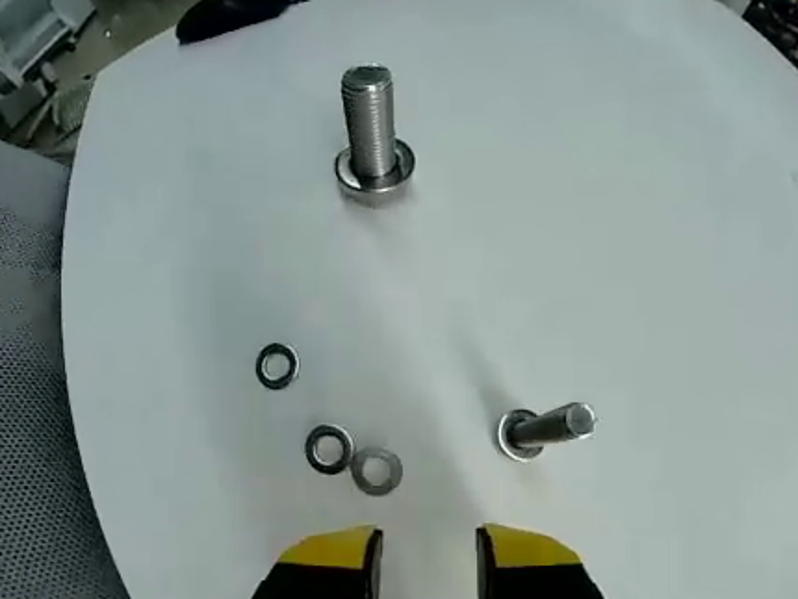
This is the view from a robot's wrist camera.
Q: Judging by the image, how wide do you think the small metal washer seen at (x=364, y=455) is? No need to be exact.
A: Approximately 0.02 m.
